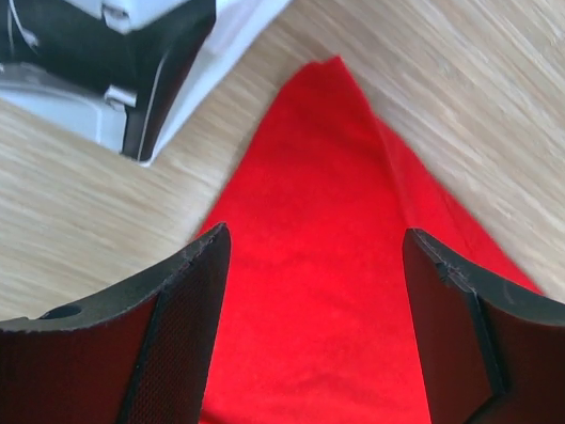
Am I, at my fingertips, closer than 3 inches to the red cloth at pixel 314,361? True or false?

False

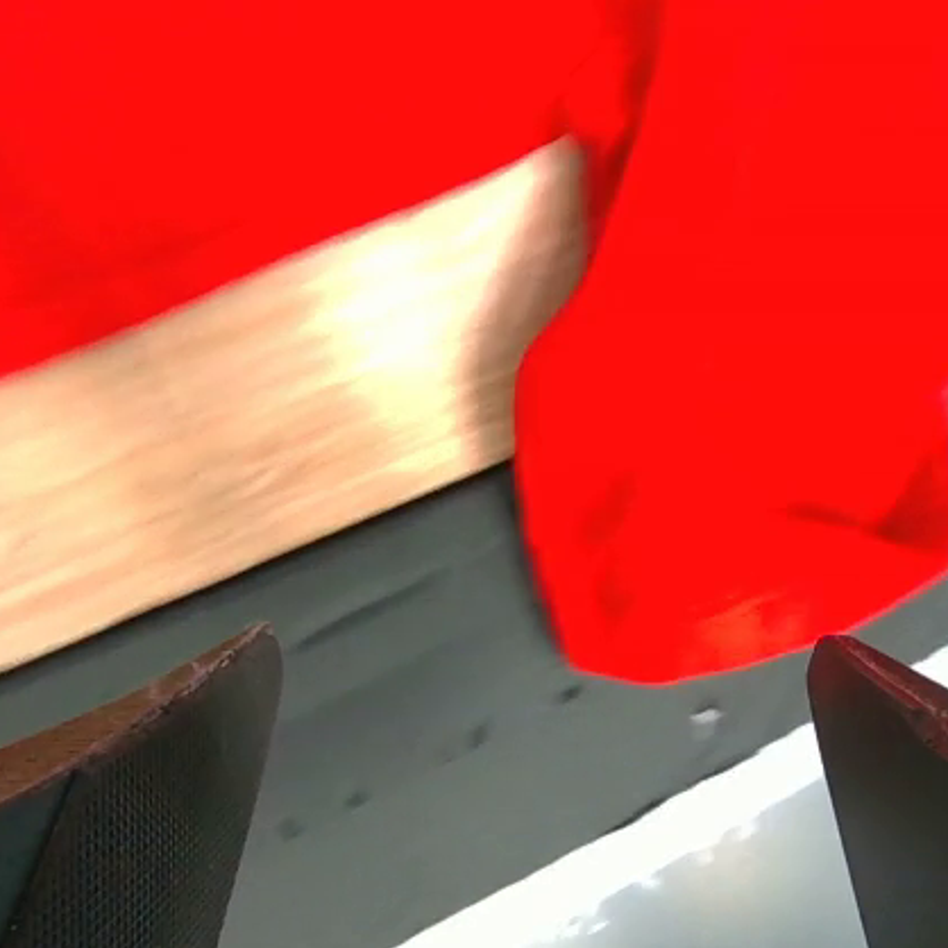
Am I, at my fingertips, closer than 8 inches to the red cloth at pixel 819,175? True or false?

True

